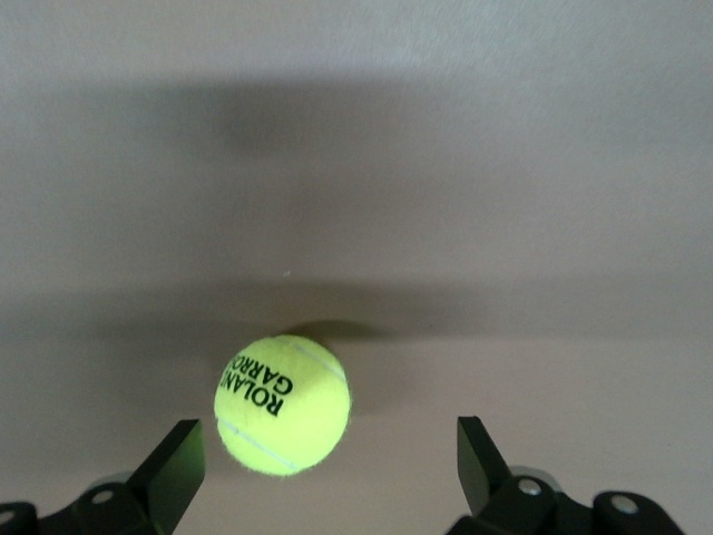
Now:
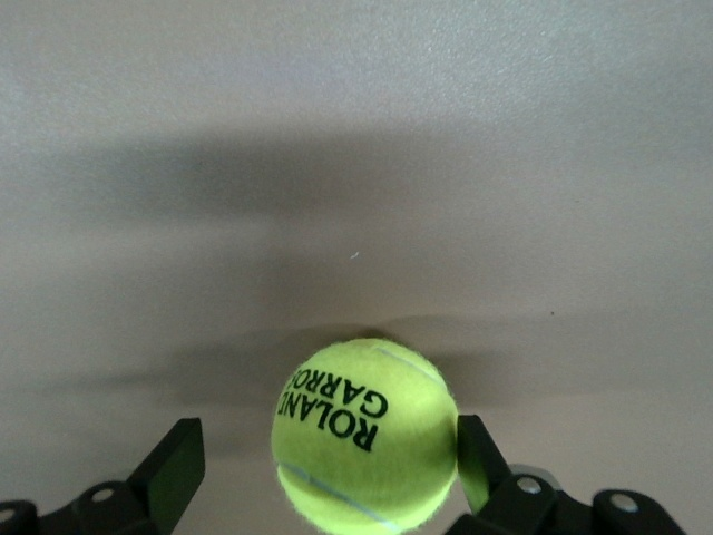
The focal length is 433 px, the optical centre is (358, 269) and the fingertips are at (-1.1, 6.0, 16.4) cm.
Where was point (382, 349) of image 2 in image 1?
[297, 345]
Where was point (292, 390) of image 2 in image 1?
[231, 370]
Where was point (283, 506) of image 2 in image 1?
[220, 448]
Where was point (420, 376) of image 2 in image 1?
[320, 367]
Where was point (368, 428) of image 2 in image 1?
[277, 401]
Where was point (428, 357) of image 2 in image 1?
[334, 352]
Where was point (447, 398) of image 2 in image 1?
[341, 385]
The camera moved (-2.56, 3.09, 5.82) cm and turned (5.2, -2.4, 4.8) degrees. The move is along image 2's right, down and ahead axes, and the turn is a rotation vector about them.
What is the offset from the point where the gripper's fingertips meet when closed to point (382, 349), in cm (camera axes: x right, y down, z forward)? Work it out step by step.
Same point in image 1: (297, 345)
Lens distortion: small
With the camera's turn undone = (297, 345) rotated by (-5.2, 2.4, -4.8) degrees = (323, 390)
Disparity in x = 323 − 382 = -59 px
Pixels from centre = 323 − 358 = -35 px
Depth = (focal length × move right − pixels from centre × move ahead) / disparity = (433 × (-2.56) − (-35) × 5.82) / (-59) = (-1108.48 − (-203.7)) / (-59) = -904.78 / (-59) = 15.3 cm
Right of the camera = (x − centre x) × depth / focal length = (382 − 358) × 15.3 / 433 = 0.8 cm
Down from the camera = (y − centre y) × depth / focal length = (349 − 269) × 15.3 / 433 = 2.8 cm
Offset = (right, down, depth) − fingertips = (0.8, 2.8, 15.3) − (-1.1, 6.0, 16.4) = (1.9, -3.2, -1.1) cm
Between the fingers? no
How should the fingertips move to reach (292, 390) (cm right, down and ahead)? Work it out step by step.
Same point in image 1: (231, 370)
Lens distortion: small
With the camera's turn undone = (231, 370) rotated by (-5.2, 2.4, -4.8) degrees = (258, 421)
Disparity in x = 258 − 292 = -34 px
Pixels from centre = 258 − 358 = -100 px
Depth = (focal length × move right − pixels from centre × move ahead) / disparity = (433 × (-2.56) − (-100) × 5.82) / (-34) = (-1108.48 − (-582)) / (-34) = -526.48 / (-34) = 15.5 cm
Right of the camera = (x − centre x) × depth / focal length = (292 − 358) × 15.5 / 433 = -2.4 cm
Down from the camera = (y − centre y) × depth / focal length = (390 − 269) × 15.5 / 433 = 4.3 cm
Offset = (right, down, depth) − fingertips = (-2.4, 4.3, 15.5) − (-1.1, 6.0, 16.4) = (-1.3, -1.7, -0.9) cm
Between the fingers? maybe
